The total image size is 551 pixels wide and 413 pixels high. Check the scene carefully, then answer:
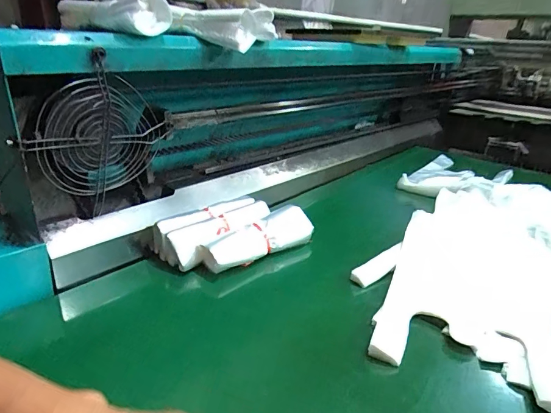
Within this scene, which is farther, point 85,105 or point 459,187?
point 459,187

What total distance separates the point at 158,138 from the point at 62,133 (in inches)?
5.54

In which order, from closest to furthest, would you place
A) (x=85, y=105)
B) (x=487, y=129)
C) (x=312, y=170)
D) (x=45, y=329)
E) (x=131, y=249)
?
(x=85, y=105) → (x=45, y=329) → (x=131, y=249) → (x=312, y=170) → (x=487, y=129)

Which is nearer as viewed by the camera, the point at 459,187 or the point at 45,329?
the point at 45,329

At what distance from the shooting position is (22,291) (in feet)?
1.765

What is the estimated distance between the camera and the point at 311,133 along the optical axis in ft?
3.240

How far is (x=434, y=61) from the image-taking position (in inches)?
48.87

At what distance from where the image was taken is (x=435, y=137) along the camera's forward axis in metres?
1.461

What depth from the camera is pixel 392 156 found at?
1171mm

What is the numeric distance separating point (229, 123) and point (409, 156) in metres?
0.686

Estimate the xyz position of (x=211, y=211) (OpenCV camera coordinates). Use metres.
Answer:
(-0.113, 0.009, 0.686)

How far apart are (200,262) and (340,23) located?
195.5 centimetres

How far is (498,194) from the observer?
2.426 ft

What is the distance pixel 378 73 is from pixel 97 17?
27.75 inches

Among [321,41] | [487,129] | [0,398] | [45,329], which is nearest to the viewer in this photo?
[0,398]

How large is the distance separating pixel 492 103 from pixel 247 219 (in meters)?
1.286

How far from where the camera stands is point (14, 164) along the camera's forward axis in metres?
0.477

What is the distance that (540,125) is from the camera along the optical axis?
125.1cm

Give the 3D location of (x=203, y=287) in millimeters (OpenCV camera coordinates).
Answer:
(-114, 129, 613)

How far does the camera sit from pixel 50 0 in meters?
1.229

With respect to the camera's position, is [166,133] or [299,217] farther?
[299,217]

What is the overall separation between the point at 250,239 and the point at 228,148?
251 millimetres

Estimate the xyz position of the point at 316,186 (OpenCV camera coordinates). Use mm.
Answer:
(96, -49, 940)
